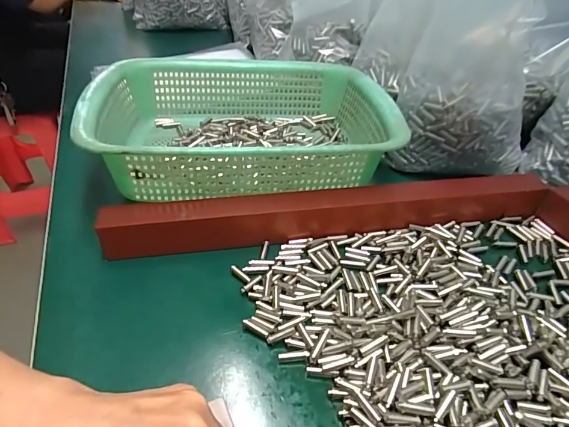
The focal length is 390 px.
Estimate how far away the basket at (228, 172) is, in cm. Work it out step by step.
Edge pixels: (70, 129), (409, 129)
Real size: about 36.1 cm
Size in the image = 409 - 70 = 339 px
Distance = focal length * real size / size in the image = 390 * 36.1 / 339 = 41.5 cm
